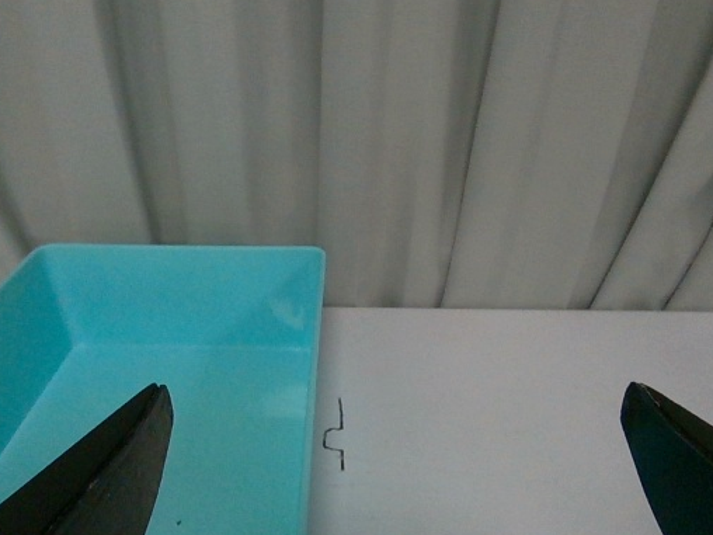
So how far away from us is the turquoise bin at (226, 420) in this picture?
0.430 m
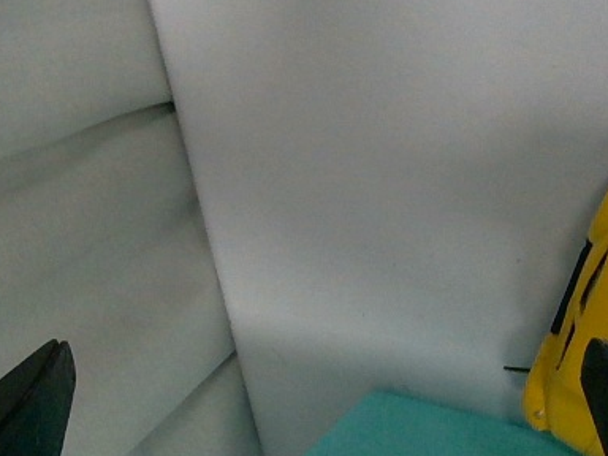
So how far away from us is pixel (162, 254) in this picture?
0.272 m
